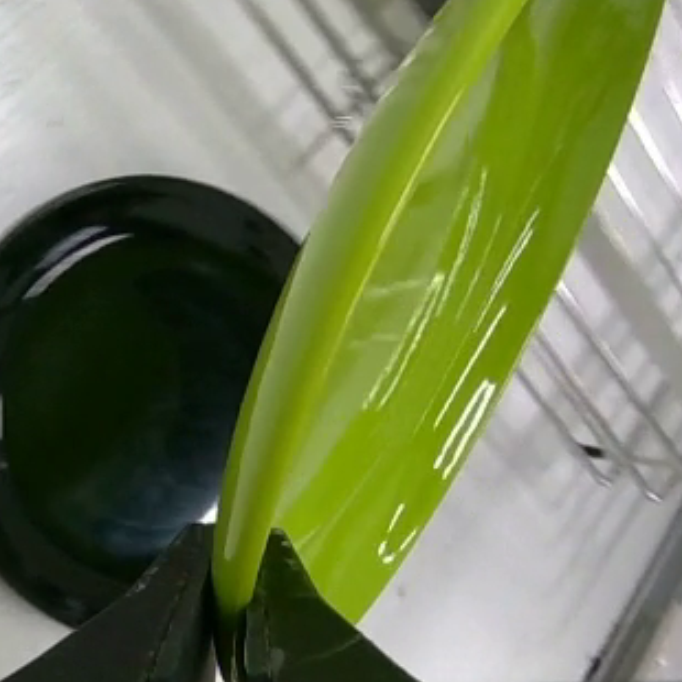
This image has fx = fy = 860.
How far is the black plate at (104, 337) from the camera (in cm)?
26.2
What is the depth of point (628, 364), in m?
0.412
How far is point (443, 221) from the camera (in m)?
0.176
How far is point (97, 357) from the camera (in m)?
0.271
